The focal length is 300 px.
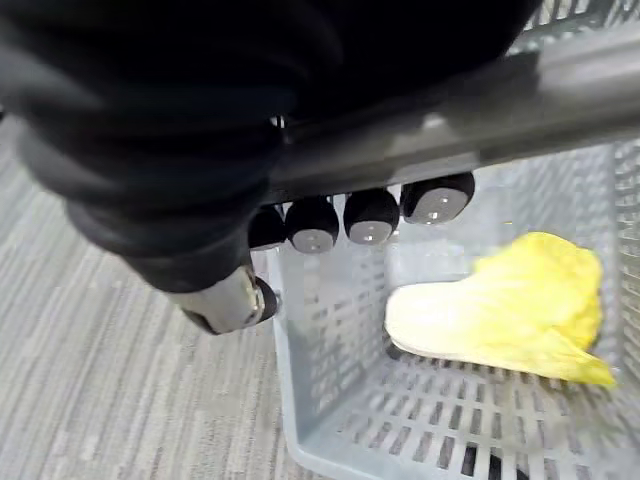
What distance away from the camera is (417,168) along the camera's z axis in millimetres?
75

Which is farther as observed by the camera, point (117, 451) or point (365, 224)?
point (117, 451)

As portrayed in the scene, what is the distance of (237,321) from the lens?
9.2 centimetres

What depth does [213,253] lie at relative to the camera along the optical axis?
0.064 meters

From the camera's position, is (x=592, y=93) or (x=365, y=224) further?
(x=365, y=224)

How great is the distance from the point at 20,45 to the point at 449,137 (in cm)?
7.5

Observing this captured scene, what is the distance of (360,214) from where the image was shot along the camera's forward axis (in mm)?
93

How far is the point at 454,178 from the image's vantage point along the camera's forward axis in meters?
0.081

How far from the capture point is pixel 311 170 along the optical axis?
0.084 metres

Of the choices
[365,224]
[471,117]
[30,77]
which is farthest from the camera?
[365,224]

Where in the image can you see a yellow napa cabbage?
(500, 310)

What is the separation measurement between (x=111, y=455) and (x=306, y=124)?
2.892ft

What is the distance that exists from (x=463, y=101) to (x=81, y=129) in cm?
7.0

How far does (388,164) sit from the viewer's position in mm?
76

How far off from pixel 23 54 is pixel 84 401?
922mm

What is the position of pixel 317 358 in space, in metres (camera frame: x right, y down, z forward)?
(0.004, 0.086, 0.244)

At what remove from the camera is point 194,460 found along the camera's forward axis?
2.165 feet

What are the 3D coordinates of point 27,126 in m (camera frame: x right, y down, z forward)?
(-0.042, -0.019, 0.044)
